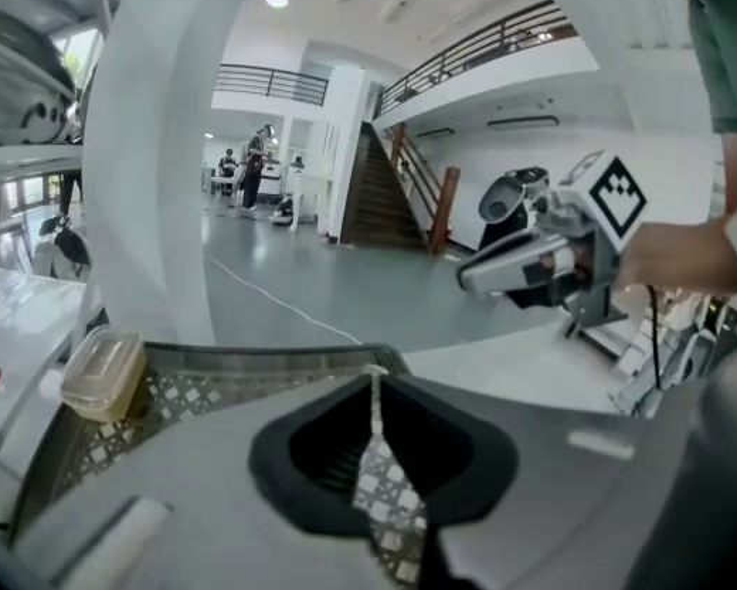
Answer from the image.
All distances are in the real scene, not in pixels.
Say how far the point at (211, 268) is from the point at (431, 124). -> 5.19 m
Is the point at (370, 180) set back farther from the camera than the point at (240, 309)? -> Yes
Is it the point at (369, 244) or the point at (211, 268) that's closer to the camera? -> The point at (211, 268)
Estimate how far from the lens the point at (431, 124) is. -> 3.88 m
camera to the point at (328, 246) distance pls -> 2.39 m
